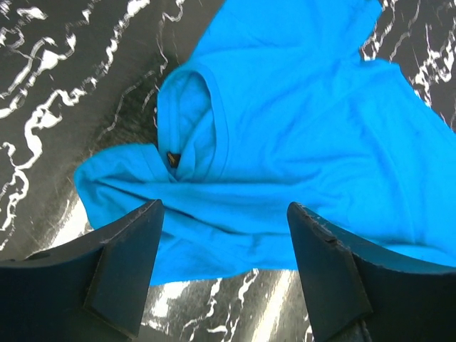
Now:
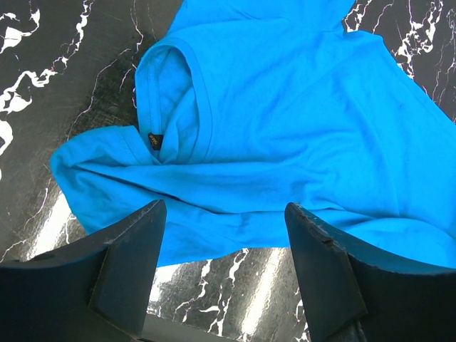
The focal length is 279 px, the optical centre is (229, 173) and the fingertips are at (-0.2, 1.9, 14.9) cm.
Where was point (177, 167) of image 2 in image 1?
[193, 186]
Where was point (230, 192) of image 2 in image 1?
[243, 212]
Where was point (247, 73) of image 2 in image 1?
[264, 97]
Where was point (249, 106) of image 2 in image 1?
[265, 129]
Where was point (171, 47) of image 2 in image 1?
[193, 71]
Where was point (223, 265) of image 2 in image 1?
[233, 285]
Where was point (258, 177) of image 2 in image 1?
[271, 198]
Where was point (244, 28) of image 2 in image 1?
[263, 55]
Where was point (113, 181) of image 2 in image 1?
[131, 196]
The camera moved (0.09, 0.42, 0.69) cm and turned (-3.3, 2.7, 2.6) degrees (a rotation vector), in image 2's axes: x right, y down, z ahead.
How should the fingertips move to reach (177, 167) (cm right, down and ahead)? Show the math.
Same point in image 1: (193, 186)
Lens distortion: small
Without the rotation = (193, 186) rotated by (3.3, -2.7, -2.6) degrees = (180, 172)
Parallax in y = 172 - 167 = 5 px, too small to triangulate
Depth by eye ~ 28.2 cm
Right of the camera = (x - centre x) * depth / focal length = (177 - 229) * 28.2 / 279 = -5.3 cm
Down from the camera = (y - centre y) * depth / focal length = (167 - 173) * 28.2 / 279 = -0.6 cm
From the fingertips = (right, down, depth) - fingertips = (-5.3, -0.6, 28.2) - (-0.2, 1.9, 14.9) = (-5.1, -2.5, 13.3) cm
Between the fingers? no
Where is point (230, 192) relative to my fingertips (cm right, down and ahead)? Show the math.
Same point in image 1: (243, 212)
Lens distortion: small
Without the rotation = (243, 212) rotated by (3.3, -2.7, -2.6) degrees = (231, 195)
Parallax in y = 195 - 192 = 3 px, too small to triangulate
Depth by eye ~ 30.1 cm
Right of the camera = (x - centre x) * depth / focal length = (230 - 229) * 30.1 / 279 = 0.1 cm
Down from the camera = (y - centre y) * depth / focal length = (192 - 173) * 30.1 / 279 = 2.0 cm
From the fingertips = (right, down, depth) - fingertips = (0.1, 2.0, 30.1) - (-0.2, 1.9, 14.9) = (0.3, 0.1, 15.2) cm
Between the fingers? no
